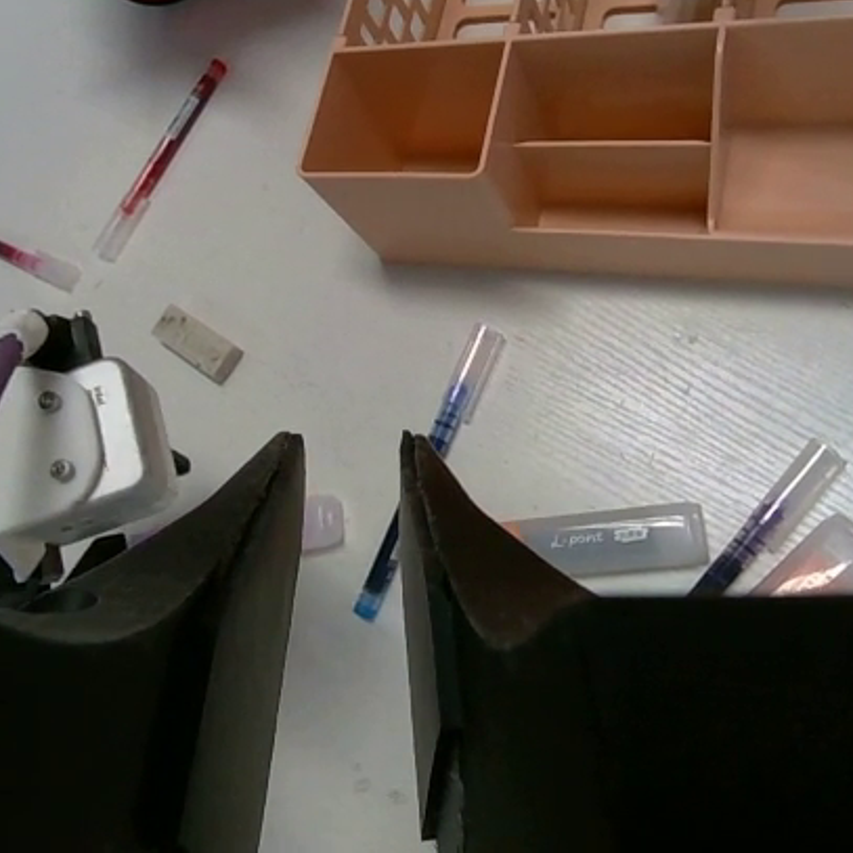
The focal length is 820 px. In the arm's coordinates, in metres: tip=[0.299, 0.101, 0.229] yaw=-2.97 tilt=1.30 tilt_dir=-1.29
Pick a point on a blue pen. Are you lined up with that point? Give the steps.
Blue pen: at (485, 344)
Spot straight below the gripper: (575, 591)
Error right in the picture ≈ -0.031 m
Error up in the picture ≈ 0.113 m
Picture right, in the arm's axes = (cos(yaw), sin(yaw)) = (cos(-2.97), sin(-2.97)) = (-0.985, -0.171)
Picture up, in the arm's axes = (-sin(yaw), cos(yaw)) = (0.171, -0.985)
Move = error right × picture right + error up × picture up = -0.031 × (-0.985, -0.171) + 0.113 × (0.171, -0.985) = (0.050, -0.106) m
Goal = tip + move = (0.299, 0.101) + (0.050, -0.106) = (0.349, -0.005) m
Length of the move = √(0.050² + (-0.106)²) = 0.117 m
Lined up (within 0.02 m)? 0.117 ≥ 0.02, so no
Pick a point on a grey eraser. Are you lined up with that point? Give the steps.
Grey eraser: at (179, 330)
Spot straight below the gripper: (575, 591)
Error right in the picture ≈ -0.201 m
Error up in the picture ≈ 0.145 m
Picture right, in the arm's axes = (cos(yaw), sin(yaw)) = (cos(-2.97), sin(-2.97)) = (-0.985, -0.171)
Picture up, in the arm's axes = (-sin(yaw), cos(yaw)) = (0.171, -0.985)
Move = error right × picture right + error up × picture up = -0.201 × (-0.985, -0.171) + 0.145 × (0.171, -0.985) = (0.223, -0.108) m
Goal = tip + move = (0.299, 0.101) + (0.223, -0.108) = (0.522, -0.007) m
Length of the move = √(0.223² + (-0.108)²) = 0.248 m
Lined up (within 0.02 m)? 0.248 ≥ 0.02, so no
